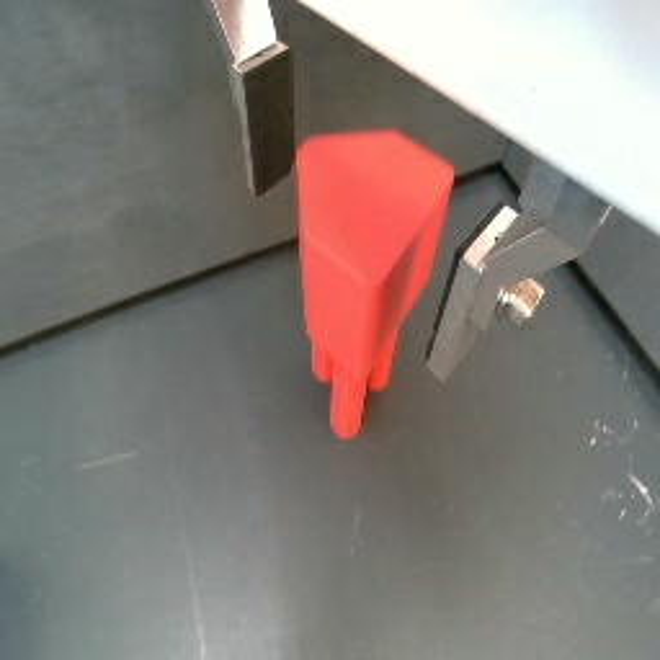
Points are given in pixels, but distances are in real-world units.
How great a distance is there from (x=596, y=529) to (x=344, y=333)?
0.146m

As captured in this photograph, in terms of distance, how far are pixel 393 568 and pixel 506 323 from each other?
128 mm

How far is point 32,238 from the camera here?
0.701 feet

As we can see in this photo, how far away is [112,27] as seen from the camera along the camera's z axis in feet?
0.686

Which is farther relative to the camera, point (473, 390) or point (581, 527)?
point (473, 390)

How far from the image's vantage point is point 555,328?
237 millimetres

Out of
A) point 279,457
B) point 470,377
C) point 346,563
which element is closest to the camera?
point 346,563

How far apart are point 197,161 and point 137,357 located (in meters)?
0.090

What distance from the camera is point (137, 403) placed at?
212 millimetres

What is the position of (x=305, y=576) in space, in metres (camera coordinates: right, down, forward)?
(-0.007, 0.080, 0.177)

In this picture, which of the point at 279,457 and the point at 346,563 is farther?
the point at 279,457

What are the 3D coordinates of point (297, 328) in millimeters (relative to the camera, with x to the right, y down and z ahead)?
(-14, -2, 235)

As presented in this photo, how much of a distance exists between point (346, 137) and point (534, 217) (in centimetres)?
7.3

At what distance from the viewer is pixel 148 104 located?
21.9 cm

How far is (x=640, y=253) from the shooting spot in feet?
0.743

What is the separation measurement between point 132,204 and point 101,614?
6.08 inches

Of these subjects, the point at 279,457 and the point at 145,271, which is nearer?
the point at 279,457

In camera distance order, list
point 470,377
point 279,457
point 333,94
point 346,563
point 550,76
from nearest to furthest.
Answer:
point 550,76 → point 346,563 → point 279,457 → point 470,377 → point 333,94

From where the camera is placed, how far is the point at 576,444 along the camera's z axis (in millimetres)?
205

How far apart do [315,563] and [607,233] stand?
0.221 metres

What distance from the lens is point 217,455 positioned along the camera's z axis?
7.90 inches

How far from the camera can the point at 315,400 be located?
215mm

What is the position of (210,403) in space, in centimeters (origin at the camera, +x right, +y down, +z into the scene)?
(-5.9, 2.8, 21.3)
